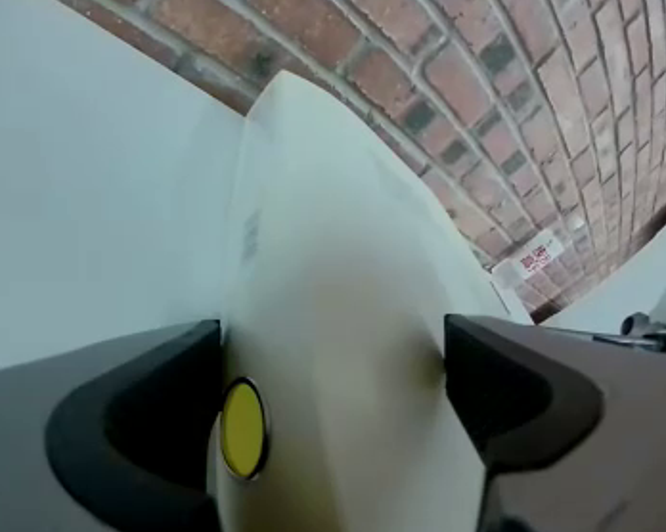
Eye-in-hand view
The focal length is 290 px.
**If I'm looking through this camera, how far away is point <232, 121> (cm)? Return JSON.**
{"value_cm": 23.0}

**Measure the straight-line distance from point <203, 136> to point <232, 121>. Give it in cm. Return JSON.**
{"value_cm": 4.6}

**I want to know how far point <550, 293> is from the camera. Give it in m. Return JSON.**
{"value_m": 0.992}

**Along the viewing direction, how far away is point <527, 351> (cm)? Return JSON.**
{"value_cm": 7.5}

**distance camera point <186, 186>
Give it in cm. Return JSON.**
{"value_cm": 16.6}

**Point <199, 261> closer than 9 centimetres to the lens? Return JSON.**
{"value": false}

